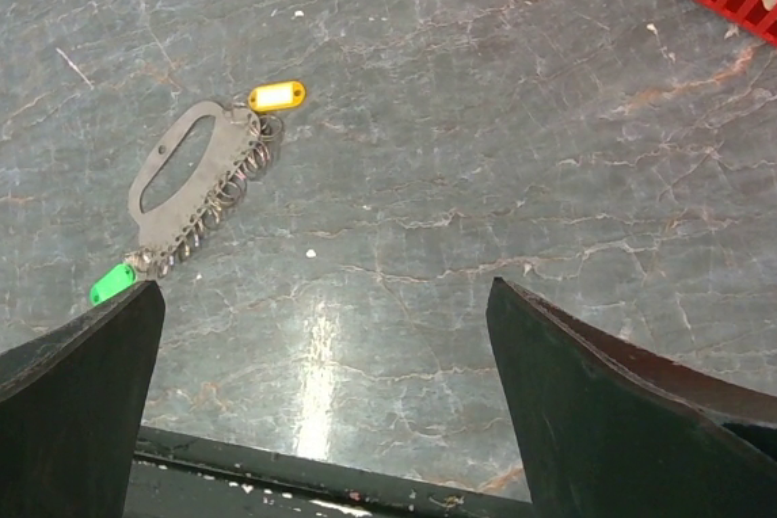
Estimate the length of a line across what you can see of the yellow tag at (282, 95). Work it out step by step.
True size ≈ 4.8 cm
Edges: (248, 101), (304, 92)
Size in pixels = √((304 − 248)² + (101 − 92)²) = 57 px
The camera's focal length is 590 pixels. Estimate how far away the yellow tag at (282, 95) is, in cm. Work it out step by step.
Distance = focal length × true size ÷ size in pixels = 590 × 4.8 ÷ 57 = 49.7 cm
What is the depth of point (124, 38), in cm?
54.5
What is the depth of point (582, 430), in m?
0.095
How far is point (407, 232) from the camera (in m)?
0.428
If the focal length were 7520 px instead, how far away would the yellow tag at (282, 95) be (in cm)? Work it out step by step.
Distance = focal length × true size ÷ size in pixels = 7520 × 4.8 ÷ 57 = 633.3 cm
